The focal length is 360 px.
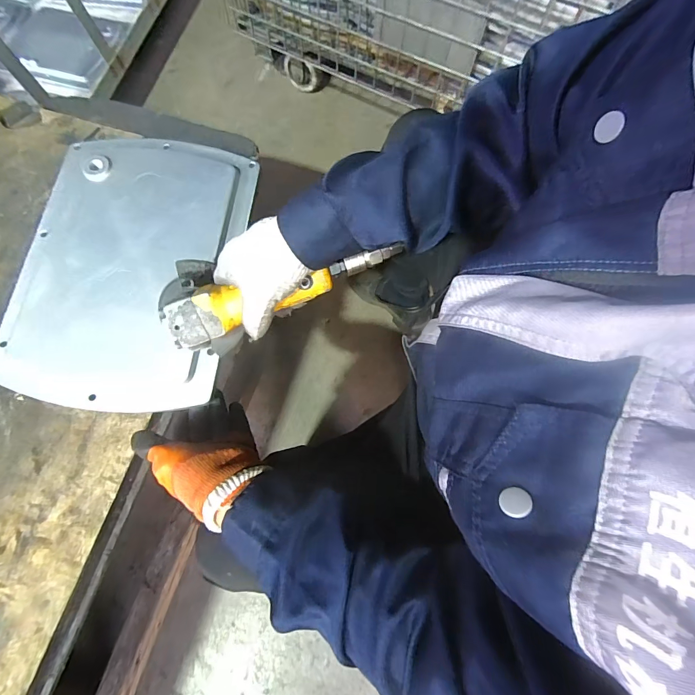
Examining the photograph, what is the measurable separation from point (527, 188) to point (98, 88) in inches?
50.09

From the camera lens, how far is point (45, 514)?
388 millimetres

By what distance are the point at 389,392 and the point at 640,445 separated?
2.489ft

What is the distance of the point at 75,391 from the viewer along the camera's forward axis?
418 mm

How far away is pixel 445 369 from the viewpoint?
242mm

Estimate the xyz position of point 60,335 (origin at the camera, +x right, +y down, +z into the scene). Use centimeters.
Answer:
(-34.6, -1.4, 43.6)

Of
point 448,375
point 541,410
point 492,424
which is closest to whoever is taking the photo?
point 541,410

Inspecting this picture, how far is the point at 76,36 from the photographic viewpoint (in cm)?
103.4

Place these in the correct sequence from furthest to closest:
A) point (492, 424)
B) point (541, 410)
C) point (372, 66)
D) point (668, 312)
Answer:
point (372, 66)
point (492, 424)
point (541, 410)
point (668, 312)

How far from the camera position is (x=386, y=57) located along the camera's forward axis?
0.908 meters

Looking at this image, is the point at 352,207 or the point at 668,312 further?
the point at 352,207

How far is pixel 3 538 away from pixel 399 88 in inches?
45.73

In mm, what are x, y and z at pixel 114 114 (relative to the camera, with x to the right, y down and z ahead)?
(-358, -357, 561)

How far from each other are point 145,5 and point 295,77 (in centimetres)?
52.9

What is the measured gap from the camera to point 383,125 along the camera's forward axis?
1.093 m

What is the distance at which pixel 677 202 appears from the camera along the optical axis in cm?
15.5

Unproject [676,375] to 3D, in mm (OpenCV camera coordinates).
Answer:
(134, 12, 149)

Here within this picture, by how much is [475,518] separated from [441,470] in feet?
0.179

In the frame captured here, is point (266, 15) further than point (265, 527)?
Yes

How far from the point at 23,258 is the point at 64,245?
7.1 cm

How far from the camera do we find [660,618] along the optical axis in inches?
4.49

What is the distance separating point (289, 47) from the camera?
98.5 cm

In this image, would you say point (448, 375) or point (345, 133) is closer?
point (448, 375)
